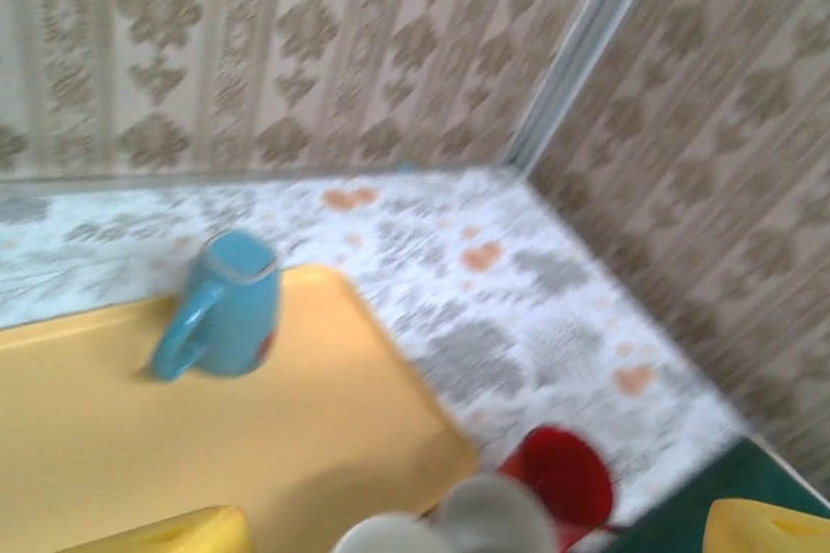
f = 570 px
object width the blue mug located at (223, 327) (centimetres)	7.5
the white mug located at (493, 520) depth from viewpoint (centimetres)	42.1
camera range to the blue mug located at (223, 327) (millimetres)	418
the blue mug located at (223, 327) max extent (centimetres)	11.2
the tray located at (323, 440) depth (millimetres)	460
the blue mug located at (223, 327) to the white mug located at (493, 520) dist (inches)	9.8
